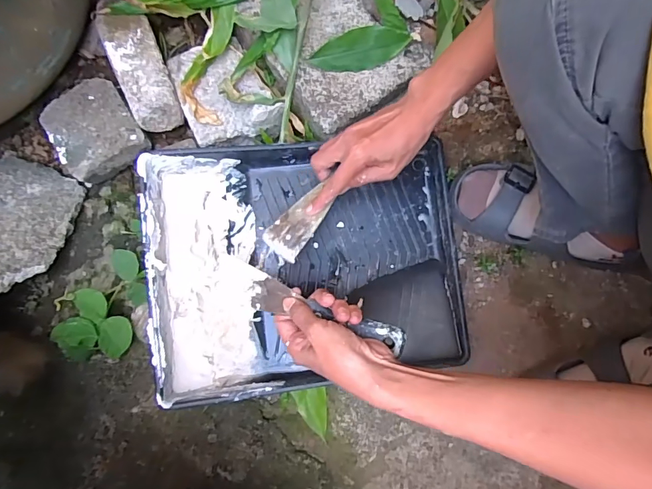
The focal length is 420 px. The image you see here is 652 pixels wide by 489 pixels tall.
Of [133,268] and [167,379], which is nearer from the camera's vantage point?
[167,379]

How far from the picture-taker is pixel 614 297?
1.787 feet

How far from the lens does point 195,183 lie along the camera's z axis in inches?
21.31

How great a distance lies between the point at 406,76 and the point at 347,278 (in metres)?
0.256

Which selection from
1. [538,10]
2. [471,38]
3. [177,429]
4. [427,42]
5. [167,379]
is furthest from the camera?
[427,42]

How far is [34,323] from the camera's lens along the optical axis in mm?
540

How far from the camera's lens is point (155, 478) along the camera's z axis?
1.616 ft

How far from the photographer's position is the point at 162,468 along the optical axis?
19.51 inches

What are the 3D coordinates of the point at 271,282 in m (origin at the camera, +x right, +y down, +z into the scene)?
(-0.054, 0.037, 0.422)

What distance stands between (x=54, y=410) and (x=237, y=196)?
34.0 cm

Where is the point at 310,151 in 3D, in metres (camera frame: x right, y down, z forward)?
(-0.018, -0.110, 0.502)

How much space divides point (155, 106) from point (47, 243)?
220 mm

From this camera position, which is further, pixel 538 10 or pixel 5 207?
pixel 5 207

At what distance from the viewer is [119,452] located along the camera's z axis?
0.501 metres

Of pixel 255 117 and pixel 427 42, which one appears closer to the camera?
pixel 255 117

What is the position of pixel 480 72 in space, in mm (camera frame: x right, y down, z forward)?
(143, -160, 393)

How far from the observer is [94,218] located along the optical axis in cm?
57.6

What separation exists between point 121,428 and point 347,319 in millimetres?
330

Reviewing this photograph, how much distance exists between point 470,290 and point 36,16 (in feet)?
2.003

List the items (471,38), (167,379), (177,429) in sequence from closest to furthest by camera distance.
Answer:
(471,38)
(167,379)
(177,429)

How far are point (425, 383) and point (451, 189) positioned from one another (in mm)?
289

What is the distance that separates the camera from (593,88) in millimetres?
224

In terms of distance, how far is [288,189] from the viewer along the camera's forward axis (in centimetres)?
52.6
